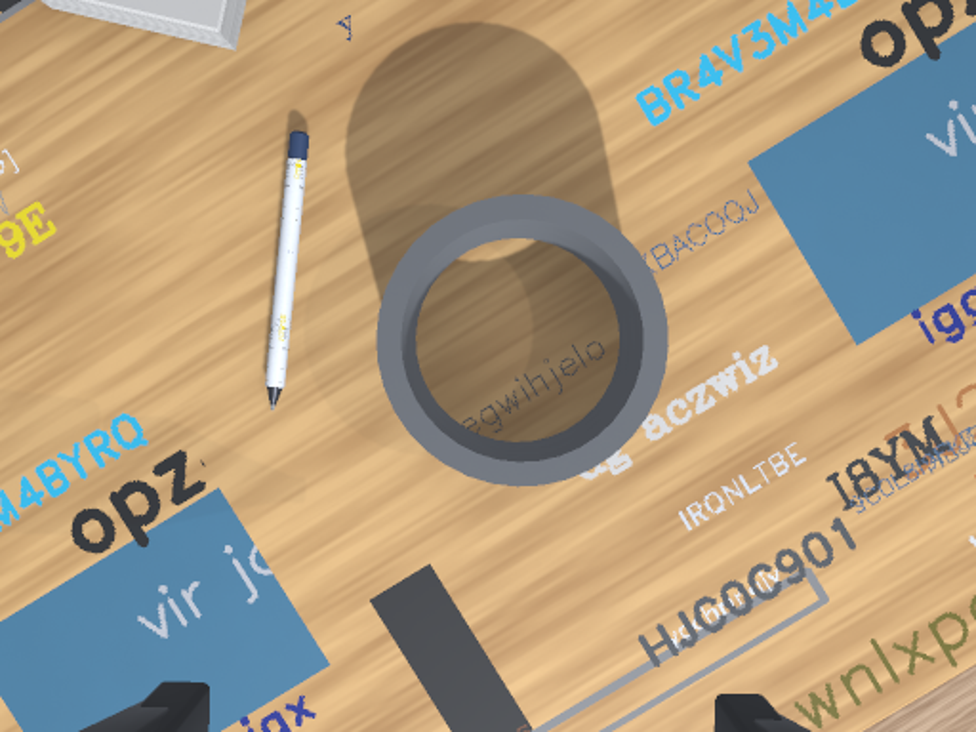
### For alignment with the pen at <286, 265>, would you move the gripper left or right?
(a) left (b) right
(a)

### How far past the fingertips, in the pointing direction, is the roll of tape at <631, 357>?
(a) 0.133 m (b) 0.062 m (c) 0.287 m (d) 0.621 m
(a)

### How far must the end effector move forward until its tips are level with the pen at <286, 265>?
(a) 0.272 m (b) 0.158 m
(b)

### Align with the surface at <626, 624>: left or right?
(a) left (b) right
(b)

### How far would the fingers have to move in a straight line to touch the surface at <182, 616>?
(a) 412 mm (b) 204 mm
(b)

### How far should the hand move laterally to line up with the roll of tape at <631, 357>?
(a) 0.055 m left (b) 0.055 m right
(b)

